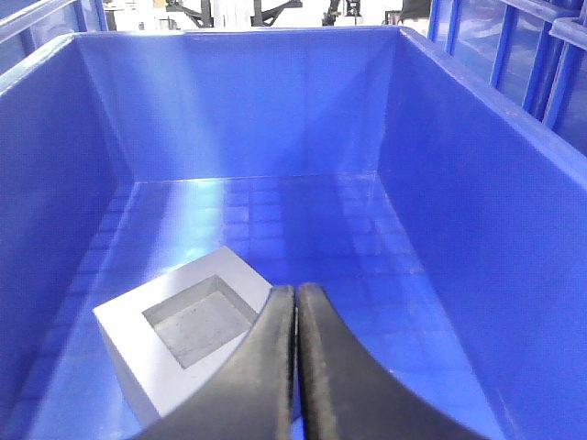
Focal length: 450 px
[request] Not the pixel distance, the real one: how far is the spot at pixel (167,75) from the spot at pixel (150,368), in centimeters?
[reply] That's roughly 32.7 cm.
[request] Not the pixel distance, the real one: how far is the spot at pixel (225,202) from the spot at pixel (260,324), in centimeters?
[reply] That's roughly 41.3 cm.
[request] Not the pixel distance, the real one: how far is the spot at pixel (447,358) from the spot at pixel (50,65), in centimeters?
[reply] That's roughly 39.4 cm.
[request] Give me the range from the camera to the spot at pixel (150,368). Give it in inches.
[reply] The camera is 9.1 in from the spot at pixel (150,368).
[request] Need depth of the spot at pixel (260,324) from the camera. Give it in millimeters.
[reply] Close to 95 mm.
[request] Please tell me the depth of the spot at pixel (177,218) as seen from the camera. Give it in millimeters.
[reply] 476 mm.
